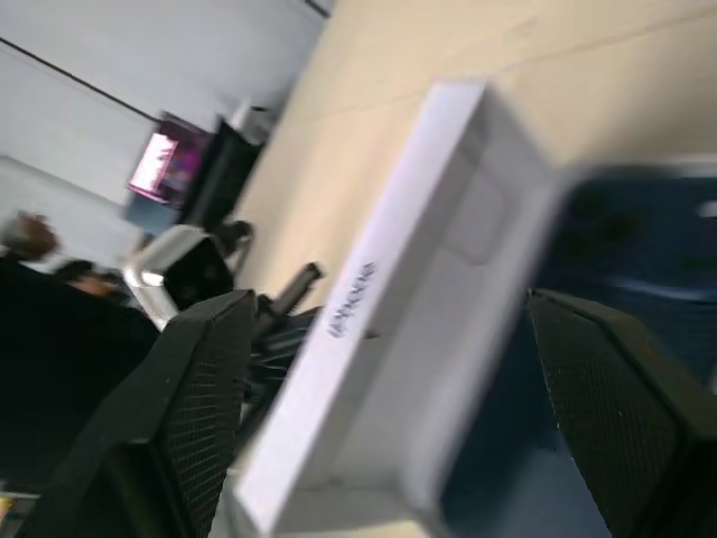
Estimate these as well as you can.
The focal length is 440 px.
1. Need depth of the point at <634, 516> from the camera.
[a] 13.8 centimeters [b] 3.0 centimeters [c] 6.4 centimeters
c
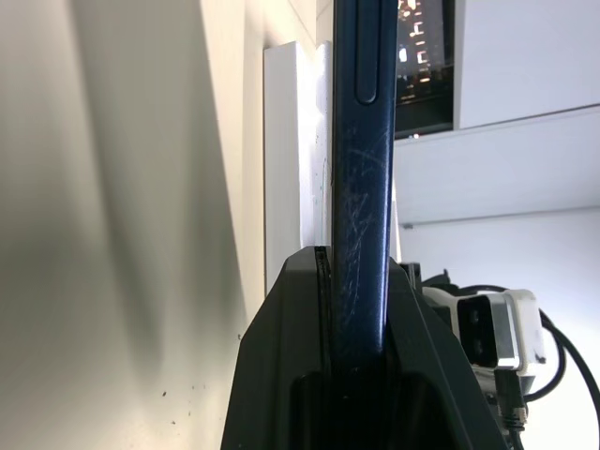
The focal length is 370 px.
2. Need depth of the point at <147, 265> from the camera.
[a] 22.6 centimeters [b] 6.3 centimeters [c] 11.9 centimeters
c
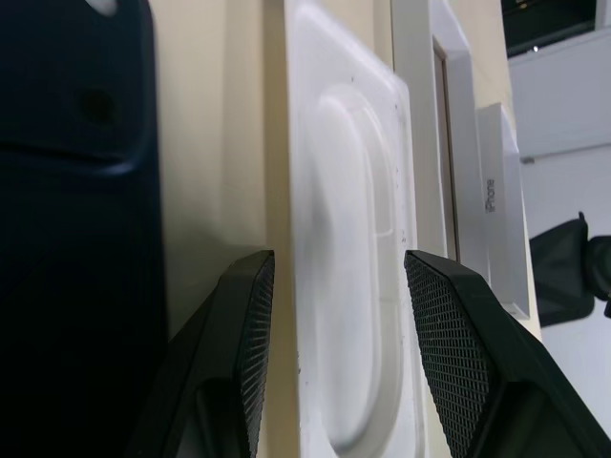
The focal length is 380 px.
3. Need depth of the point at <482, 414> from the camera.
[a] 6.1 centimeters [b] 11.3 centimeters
a
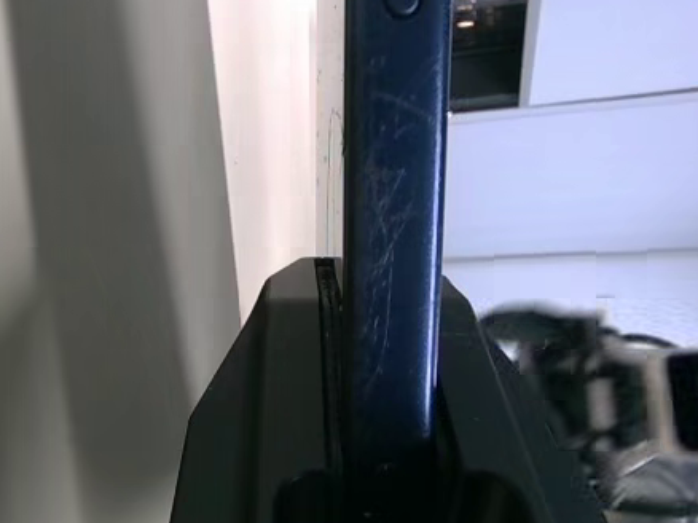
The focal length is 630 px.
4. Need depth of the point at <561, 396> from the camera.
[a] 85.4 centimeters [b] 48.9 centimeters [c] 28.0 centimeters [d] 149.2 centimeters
c
